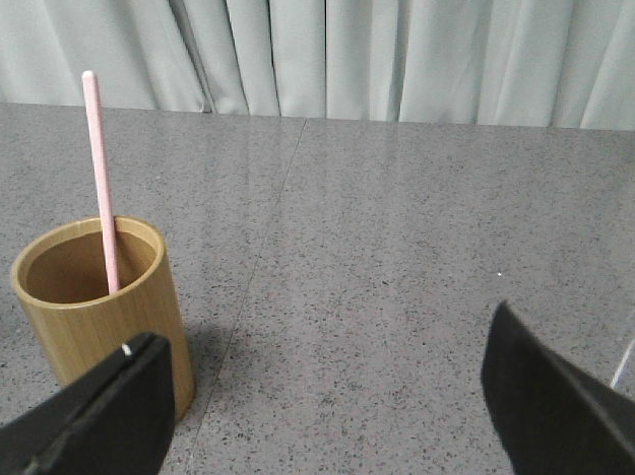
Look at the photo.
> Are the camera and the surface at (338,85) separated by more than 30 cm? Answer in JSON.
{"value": true}
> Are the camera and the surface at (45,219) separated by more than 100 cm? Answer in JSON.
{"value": false}
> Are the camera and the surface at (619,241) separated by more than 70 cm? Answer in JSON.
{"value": false}
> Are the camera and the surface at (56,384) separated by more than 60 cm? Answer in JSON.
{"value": false}
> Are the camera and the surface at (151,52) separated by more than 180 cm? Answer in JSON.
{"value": false}
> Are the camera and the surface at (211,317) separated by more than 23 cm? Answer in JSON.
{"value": true}
